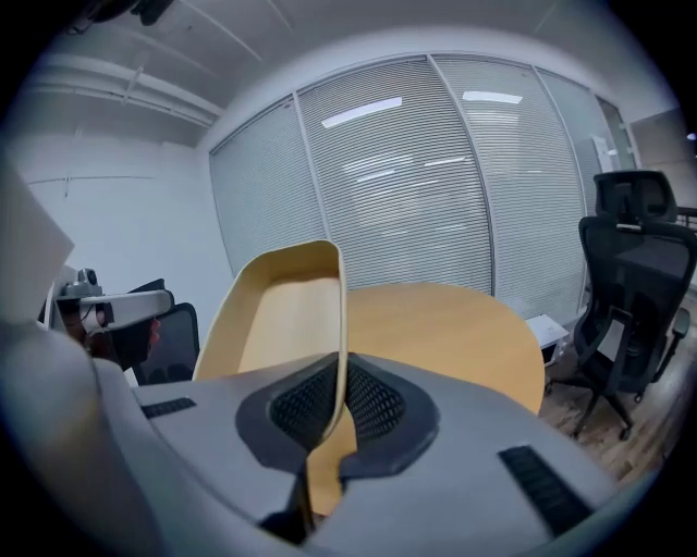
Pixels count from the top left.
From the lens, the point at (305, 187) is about 1.078 m away.
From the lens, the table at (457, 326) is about 0.433 m away.
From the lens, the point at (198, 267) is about 1.214 m away.
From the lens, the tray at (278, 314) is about 0.153 m away.
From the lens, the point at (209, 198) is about 1.282 m away.
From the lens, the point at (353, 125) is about 0.886 m away.
